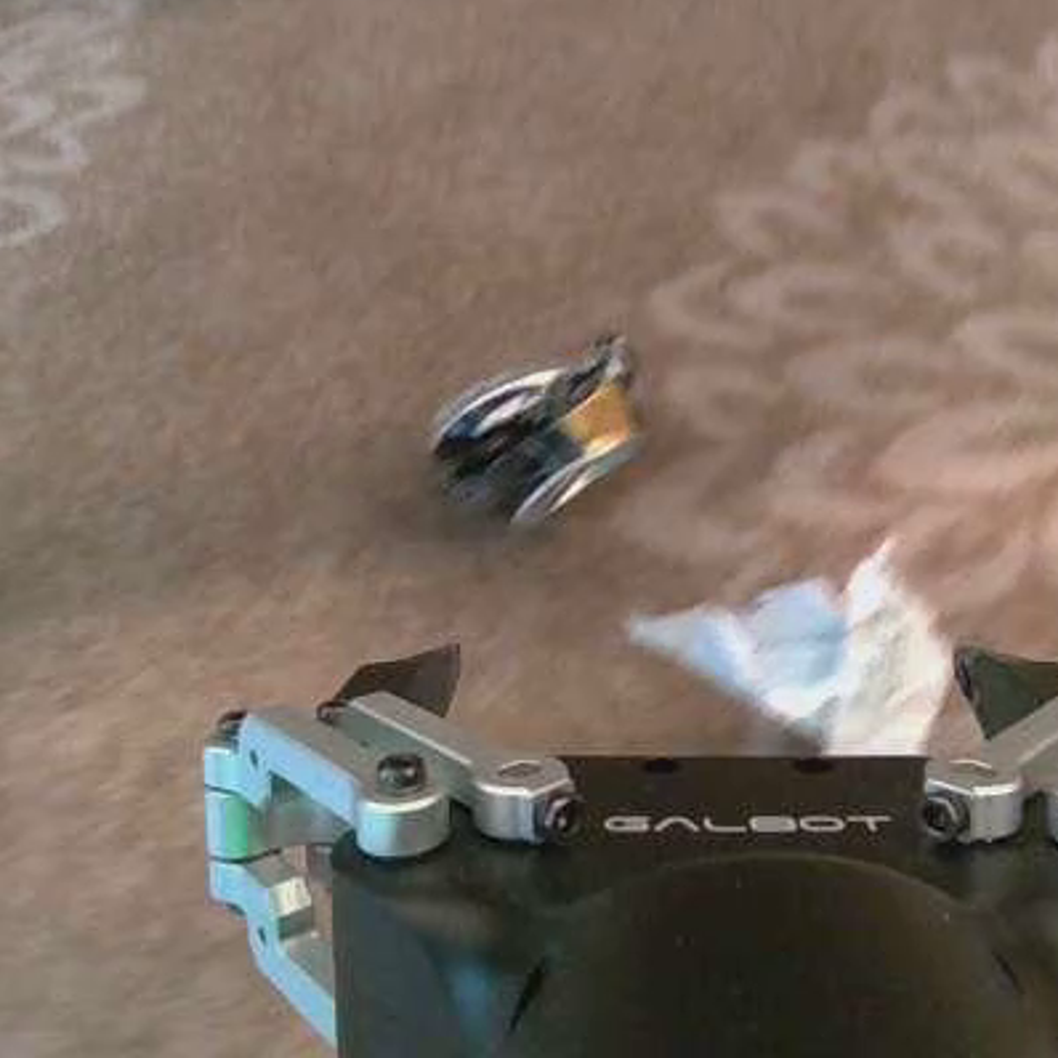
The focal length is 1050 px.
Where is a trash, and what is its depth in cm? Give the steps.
Location: (540, 434)
Edge pixels: (444, 476), (633, 407)
Size in the image = √((633 - 444)² + (476 - 407)²) = 201 px
Physical size ≈ 6.5 cm
Distance = focal length × physical size / size in the image = 1050 × 6.5 / 201 = 34.0 cm
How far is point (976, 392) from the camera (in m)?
0.37
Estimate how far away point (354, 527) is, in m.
0.37
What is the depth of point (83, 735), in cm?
33.0
